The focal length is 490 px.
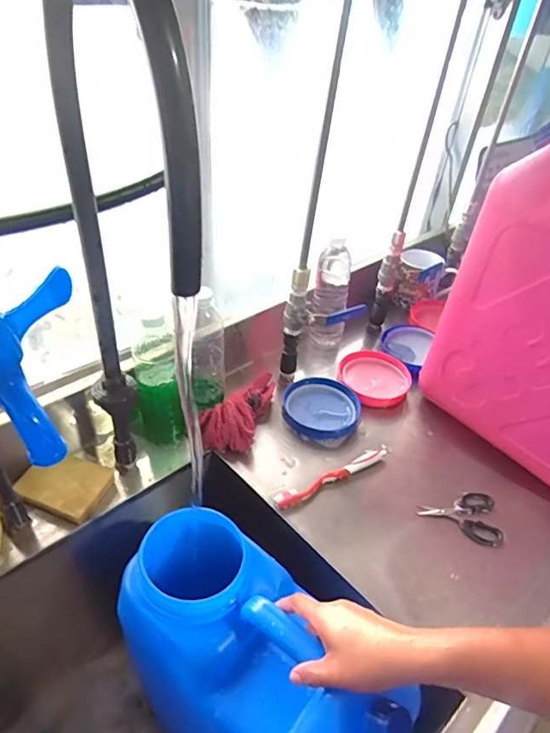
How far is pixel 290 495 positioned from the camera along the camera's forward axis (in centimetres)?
63.4

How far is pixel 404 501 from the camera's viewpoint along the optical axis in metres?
0.657

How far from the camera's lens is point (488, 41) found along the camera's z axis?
3.159 ft

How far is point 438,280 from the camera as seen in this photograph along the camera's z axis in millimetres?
998

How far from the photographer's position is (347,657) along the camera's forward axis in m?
0.394

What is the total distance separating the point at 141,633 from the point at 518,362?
1.821 feet

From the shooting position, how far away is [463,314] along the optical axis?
68.1 centimetres

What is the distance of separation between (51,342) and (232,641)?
48.9cm

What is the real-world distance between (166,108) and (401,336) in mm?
744

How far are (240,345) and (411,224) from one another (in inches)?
27.04

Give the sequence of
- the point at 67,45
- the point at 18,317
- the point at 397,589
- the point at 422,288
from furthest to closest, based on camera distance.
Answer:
the point at 422,288 > the point at 397,589 > the point at 67,45 > the point at 18,317

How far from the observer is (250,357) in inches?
33.87

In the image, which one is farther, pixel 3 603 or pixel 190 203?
pixel 3 603

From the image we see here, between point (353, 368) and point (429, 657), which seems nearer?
point (429, 657)

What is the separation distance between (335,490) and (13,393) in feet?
1.571

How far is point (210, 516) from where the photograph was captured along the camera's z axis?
54.5cm

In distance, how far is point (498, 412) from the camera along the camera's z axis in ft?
2.237

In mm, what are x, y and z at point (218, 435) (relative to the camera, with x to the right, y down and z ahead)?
(-81, 99, 687)

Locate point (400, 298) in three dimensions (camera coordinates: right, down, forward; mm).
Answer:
(263, -140, 1035)

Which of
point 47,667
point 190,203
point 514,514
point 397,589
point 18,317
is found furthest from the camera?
point 47,667

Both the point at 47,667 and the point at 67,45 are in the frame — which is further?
the point at 47,667

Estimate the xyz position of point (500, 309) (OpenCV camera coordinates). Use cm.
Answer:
(29.0, -7.2, 63.5)

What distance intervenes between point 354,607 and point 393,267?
0.606 meters
